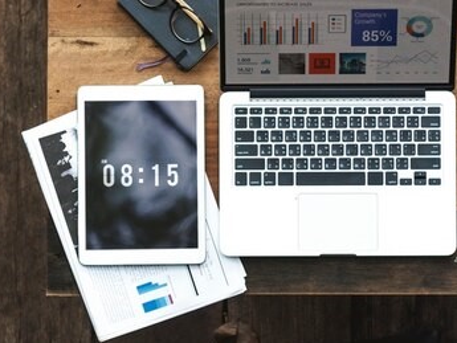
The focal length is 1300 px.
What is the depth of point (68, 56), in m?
1.74
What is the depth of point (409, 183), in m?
1.73
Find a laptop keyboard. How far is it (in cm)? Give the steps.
Location: (335, 145)
Edge pixels: (232, 145), (447, 145)
Size in the image = 447 − 232 = 215 px
Physical size ≈ 28.7 cm
Distance from the camera = focal length × physical size ÷ size in the image = 1300 × 28.7 ÷ 215 = 173.5 cm
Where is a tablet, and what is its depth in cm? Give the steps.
Location: (141, 174)
Edge pixels: (141, 264), (142, 86)
Size in the image = √((142 − 141)² + (264 − 86)²) = 178 px
Physical size ≈ 23.8 cm
Distance from the camera = focal length × physical size ÷ size in the image = 1300 × 23.8 ÷ 178 = 173.8 cm
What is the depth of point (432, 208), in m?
1.72
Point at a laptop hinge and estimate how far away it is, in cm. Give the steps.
Location: (339, 93)
Edge pixels: (252, 92), (427, 93)
Size in the image = √((427 − 252)² + (93 − 92)²) = 175 px
Physical size ≈ 23.4 cm
Distance from the camera = focal length × physical size ÷ size in the image = 1300 × 23.4 ÷ 175 = 173.8 cm
